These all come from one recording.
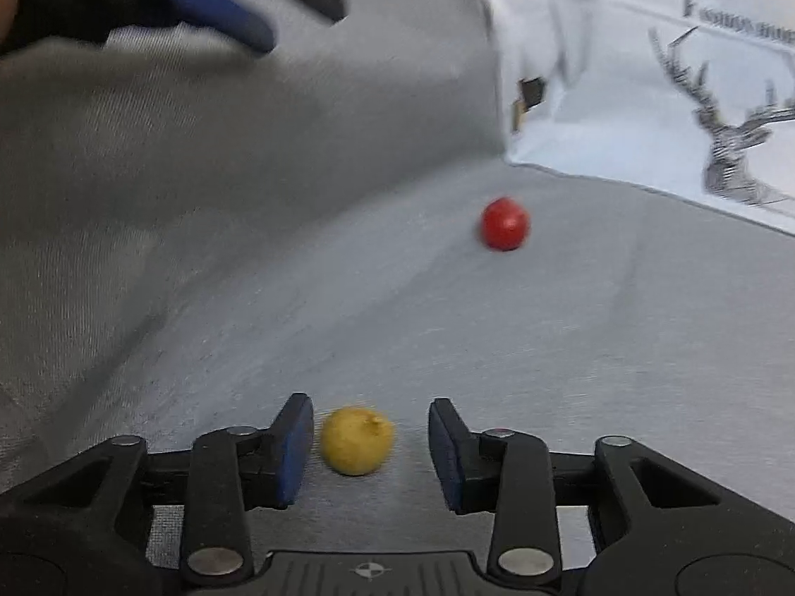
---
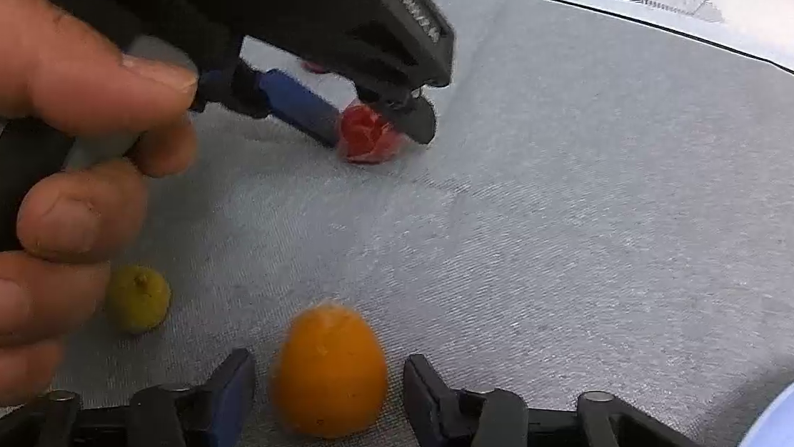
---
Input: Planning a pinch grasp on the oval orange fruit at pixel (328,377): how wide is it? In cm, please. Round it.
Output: 3 cm.
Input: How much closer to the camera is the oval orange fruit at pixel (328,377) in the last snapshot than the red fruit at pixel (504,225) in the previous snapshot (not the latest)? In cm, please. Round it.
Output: 18 cm.
